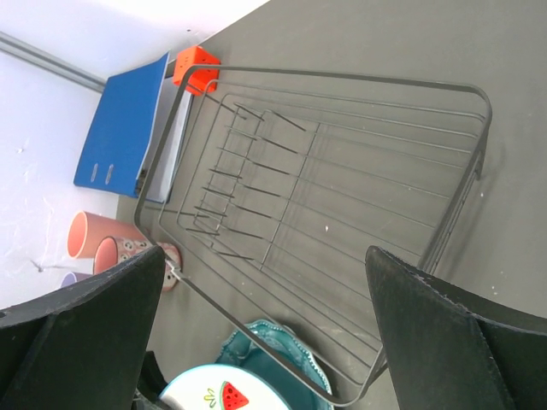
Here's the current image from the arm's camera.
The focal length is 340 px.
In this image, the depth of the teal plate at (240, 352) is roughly 44.5 cm.
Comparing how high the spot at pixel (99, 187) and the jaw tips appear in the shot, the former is higher.
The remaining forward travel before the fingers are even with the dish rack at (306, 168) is 24.9 cm.
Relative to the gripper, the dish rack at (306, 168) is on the right.
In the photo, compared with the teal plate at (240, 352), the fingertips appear higher.
